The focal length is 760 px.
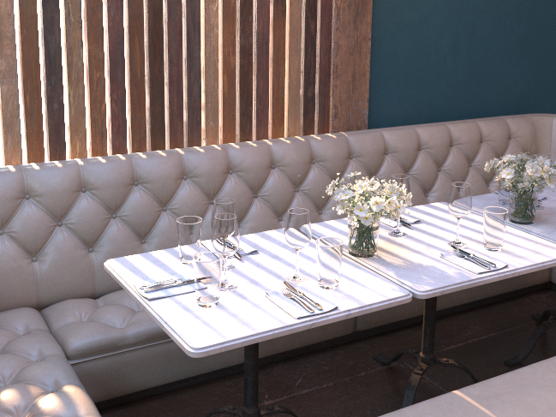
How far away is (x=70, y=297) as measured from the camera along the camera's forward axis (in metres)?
3.37

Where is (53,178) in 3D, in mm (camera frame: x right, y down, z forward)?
(-968, -132, 3316)

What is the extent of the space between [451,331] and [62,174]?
1981 mm

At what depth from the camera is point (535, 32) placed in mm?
4855

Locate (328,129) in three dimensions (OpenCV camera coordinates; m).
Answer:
(0.28, -0.44, 4.20)

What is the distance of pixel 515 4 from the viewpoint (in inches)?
185

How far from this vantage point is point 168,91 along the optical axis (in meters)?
3.69

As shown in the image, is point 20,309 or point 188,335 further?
point 20,309

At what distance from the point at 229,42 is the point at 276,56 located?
0.28 m

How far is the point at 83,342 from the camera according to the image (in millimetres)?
2977

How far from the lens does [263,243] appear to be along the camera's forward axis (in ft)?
9.70

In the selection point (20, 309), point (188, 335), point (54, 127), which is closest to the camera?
point (188, 335)

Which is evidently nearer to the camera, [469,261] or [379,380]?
[469,261]

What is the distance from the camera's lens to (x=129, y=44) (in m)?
3.53

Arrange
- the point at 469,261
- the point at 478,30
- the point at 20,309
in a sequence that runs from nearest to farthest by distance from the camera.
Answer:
the point at 469,261
the point at 20,309
the point at 478,30

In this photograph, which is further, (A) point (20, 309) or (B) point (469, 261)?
(A) point (20, 309)

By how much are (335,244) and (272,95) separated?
1.60 meters

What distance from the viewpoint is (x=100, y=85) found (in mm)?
3514

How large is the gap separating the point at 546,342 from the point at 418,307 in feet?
2.04

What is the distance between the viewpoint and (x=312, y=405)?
313cm

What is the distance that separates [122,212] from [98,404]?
0.84 meters

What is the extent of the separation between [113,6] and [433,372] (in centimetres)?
219

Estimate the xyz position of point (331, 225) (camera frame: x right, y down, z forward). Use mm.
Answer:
(226, 71, 3175)
